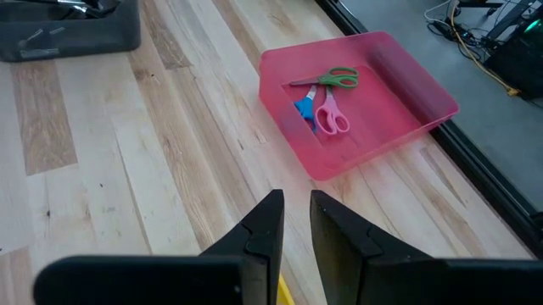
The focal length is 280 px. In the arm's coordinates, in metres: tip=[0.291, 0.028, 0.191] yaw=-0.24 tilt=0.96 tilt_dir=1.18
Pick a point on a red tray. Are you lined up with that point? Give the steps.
Red tray: at (365, 110)
Spot straight below the gripper: (239, 283)
Offset right in the image ~ 0.189 m
Offset up in the image ~ 0.267 m
Image right, in the arm's axes = (cos(yaw), sin(yaw)) = (cos(-0.24), sin(-0.24)) = (0.971, -0.238)
Image up, in the arm's axes = (-sin(yaw), cos(yaw)) = (0.238, 0.971)
Move = offset right * image right + offset up * image up = 0.189 * (0.971, -0.238) + 0.267 * (0.238, 0.971) = (0.247, 0.214) m
Target = tip + move = (0.291, 0.028) + (0.247, 0.214) = (0.538, 0.242) m
Distance to move = sqrt(0.247**2 + 0.214**2) = 0.327 m
Lined up (within 0.02 m)? 0.327 >= 0.02, so no
